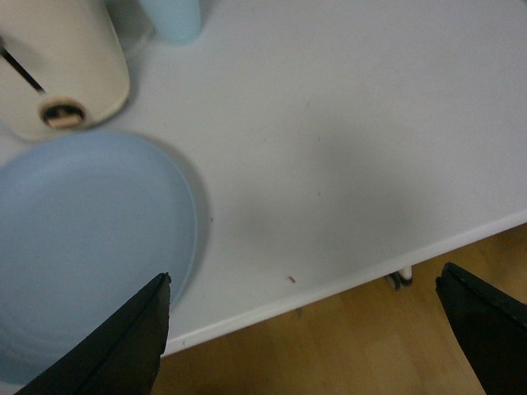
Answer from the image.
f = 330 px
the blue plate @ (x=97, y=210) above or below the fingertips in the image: Above.
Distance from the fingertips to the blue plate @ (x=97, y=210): 26.8 cm.
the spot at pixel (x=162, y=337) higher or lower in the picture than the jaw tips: Lower.
